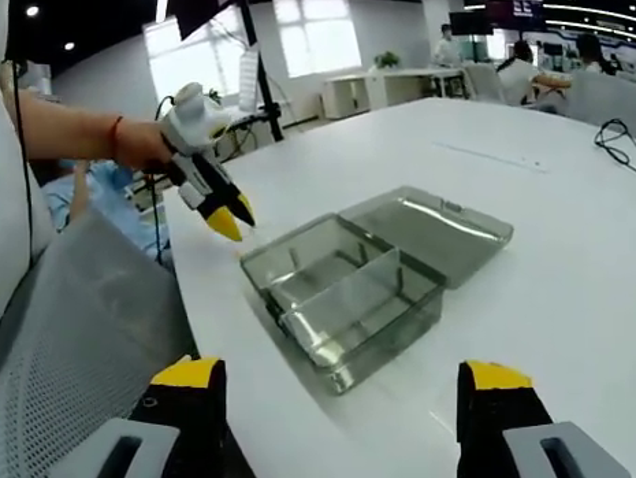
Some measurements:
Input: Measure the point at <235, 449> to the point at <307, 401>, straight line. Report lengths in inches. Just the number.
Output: 3
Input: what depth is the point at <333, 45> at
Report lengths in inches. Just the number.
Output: 182
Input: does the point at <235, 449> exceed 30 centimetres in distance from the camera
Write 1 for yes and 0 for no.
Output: 0
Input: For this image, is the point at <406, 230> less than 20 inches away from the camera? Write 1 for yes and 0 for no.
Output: 1
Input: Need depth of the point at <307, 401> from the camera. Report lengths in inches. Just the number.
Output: 7
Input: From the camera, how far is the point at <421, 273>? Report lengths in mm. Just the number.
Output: 223
